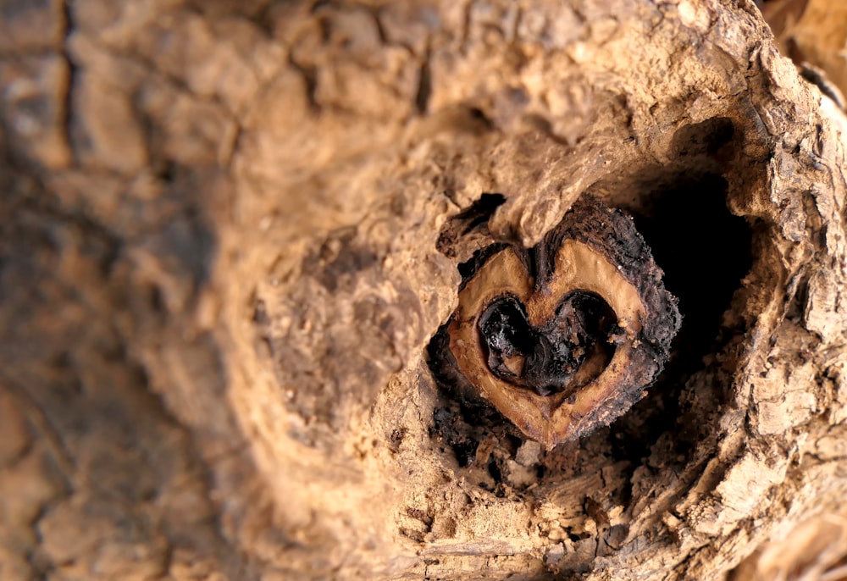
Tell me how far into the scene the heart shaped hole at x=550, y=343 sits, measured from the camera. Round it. 12 cm
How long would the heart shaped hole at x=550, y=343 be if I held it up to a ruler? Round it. 2 cm
